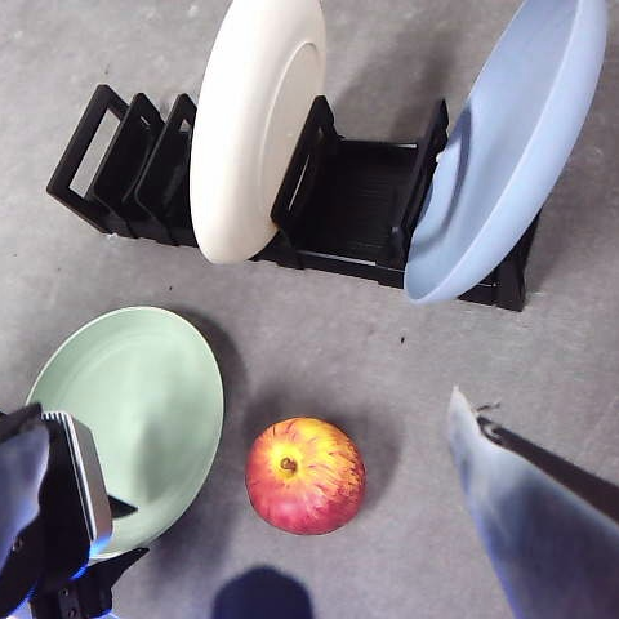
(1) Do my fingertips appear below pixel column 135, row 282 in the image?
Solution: Yep.
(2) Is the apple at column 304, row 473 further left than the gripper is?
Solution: Nope.
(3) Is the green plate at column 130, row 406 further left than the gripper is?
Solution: Yep.
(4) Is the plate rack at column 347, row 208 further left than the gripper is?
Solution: Nope.
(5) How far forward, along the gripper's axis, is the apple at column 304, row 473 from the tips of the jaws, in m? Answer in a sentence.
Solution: The remaining forward travel before the fingers are even with the apple at column 304, row 473 is 0.172 m.
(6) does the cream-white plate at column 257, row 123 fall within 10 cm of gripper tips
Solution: Nope.
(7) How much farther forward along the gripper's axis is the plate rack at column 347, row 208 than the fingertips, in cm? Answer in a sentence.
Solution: The remaining forward travel before the fingers are even with the plate rack at column 347, row 208 is 35.5 cm.
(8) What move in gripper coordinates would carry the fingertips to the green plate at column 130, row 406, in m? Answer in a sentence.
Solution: Measured from the fingertips in the gripper's own frame, the green plate at column 130, row 406 lies 0.104 m left, 0.185 m down and 0.315 m forward.
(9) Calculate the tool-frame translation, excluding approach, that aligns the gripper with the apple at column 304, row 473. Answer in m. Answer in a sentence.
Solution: Aligning the claw with the apple at column 304, row 473 in the end effector's frame takes 0.031 m right and 0.146 m down.
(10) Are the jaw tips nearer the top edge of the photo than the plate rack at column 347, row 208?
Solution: Nope.
